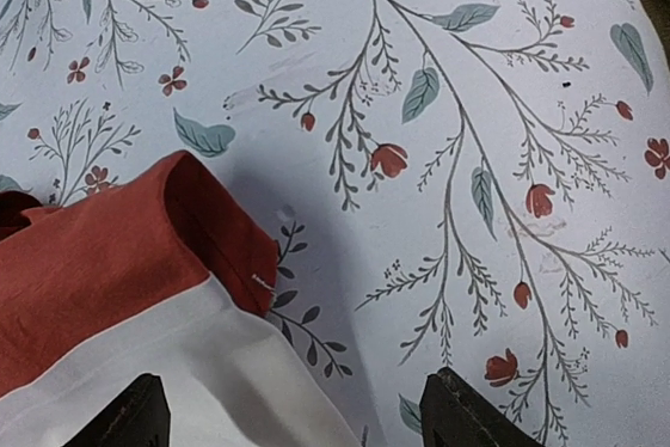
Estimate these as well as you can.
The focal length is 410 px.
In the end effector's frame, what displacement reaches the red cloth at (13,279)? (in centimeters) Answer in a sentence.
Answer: Move 7.8 cm left, 2.5 cm up and 1.1 cm forward.
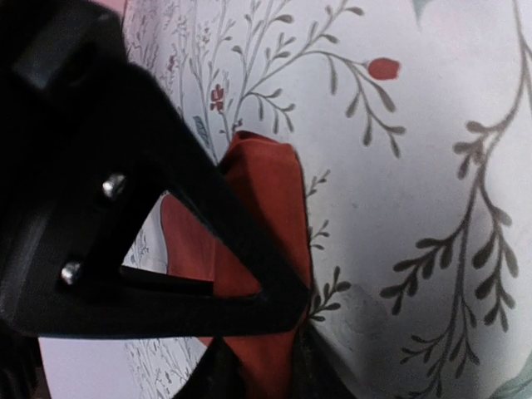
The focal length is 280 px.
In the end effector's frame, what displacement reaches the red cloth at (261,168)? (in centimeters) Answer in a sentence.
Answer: Move 0.1 cm left, 5.5 cm up and 2.6 cm forward.
